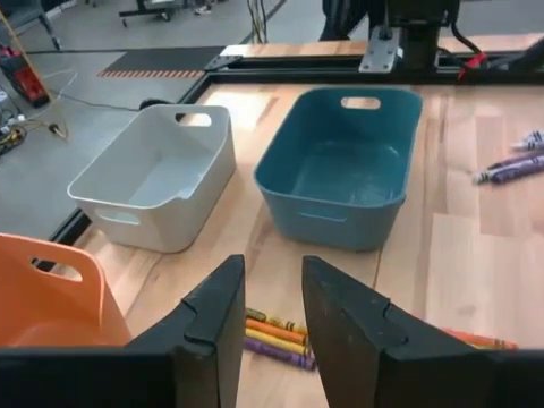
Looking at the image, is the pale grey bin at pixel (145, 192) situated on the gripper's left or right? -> My answer: left.
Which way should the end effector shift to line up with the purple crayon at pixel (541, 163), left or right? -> It's right for the purple crayon at pixel (541, 163).
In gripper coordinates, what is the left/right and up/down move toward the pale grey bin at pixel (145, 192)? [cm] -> Aligning the claw with the pale grey bin at pixel (145, 192) in the end effector's frame takes 14.3 cm to the left and 9.8 cm down.
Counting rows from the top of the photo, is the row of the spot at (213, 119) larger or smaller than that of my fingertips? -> The row number is smaller for the spot at (213, 119).
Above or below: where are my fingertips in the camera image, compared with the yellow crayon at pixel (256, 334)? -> In the camera image, the fingertips are above the yellow crayon at pixel (256, 334).
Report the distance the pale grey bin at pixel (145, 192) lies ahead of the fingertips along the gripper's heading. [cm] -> About 38.6 cm.
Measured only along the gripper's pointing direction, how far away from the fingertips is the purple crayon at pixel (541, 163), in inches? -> The purple crayon at pixel (541, 163) is 11.8 in ahead.
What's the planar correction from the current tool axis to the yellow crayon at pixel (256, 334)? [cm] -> In the end effector's frame, pointing the fingers straight at the yellow crayon at pixel (256, 334) calls for a shift of 0.3 cm to the right and 16.1 cm down.
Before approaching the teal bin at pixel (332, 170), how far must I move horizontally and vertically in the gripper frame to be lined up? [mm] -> The sideways and vertical offset from the gripper's axis to the teal bin at pixel (332, 170) is 104 mm to the right and 59 mm down.
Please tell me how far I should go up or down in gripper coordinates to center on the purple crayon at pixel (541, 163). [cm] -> In the gripper frame, the vertical correction needed to align with the purple crayon at pixel (541, 163) is 3.7 cm down.
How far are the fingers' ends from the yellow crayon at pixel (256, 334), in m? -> 0.234 m in a straight line.
